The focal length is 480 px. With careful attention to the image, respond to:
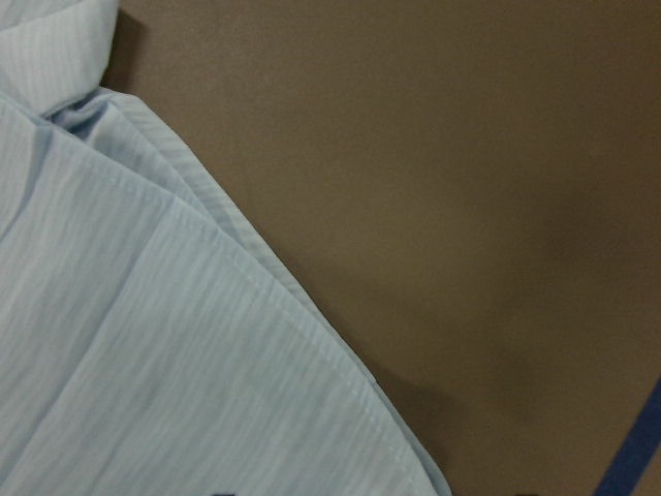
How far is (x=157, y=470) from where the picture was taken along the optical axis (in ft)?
0.577

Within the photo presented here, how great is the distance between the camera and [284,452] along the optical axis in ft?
0.558

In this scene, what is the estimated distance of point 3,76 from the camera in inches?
8.00

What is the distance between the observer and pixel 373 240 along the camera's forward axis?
17.6 cm

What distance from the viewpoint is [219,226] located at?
18.4cm

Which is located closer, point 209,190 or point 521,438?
point 521,438

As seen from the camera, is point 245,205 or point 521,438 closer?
point 521,438

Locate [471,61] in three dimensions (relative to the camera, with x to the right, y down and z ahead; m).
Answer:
(0.052, -0.068, 0.177)

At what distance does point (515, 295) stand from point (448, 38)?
0.098m

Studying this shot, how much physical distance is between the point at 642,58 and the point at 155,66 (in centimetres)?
18.4

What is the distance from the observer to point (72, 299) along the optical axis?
0.616 feet

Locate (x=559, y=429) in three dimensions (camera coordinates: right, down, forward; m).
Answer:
(0.077, 0.062, 0.161)

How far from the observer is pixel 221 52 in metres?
0.191

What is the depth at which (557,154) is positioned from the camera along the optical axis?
0.169 metres

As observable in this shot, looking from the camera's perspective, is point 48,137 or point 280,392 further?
point 48,137

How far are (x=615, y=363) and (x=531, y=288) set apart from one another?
0.036 metres

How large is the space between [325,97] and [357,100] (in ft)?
0.041

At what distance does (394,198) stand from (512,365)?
7.2 cm

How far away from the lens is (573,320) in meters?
0.163

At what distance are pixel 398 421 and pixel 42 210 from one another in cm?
16.1

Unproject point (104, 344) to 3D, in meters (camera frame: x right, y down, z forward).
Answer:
(-0.088, 0.038, 0.185)
